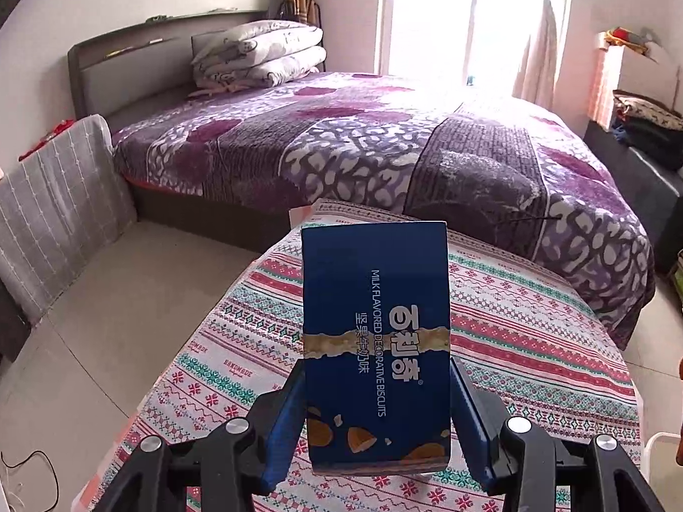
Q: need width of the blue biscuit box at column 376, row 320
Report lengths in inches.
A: 2
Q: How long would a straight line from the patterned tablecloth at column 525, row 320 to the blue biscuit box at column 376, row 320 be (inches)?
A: 14
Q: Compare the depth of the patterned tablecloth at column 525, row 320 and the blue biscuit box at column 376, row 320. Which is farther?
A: patterned tablecloth
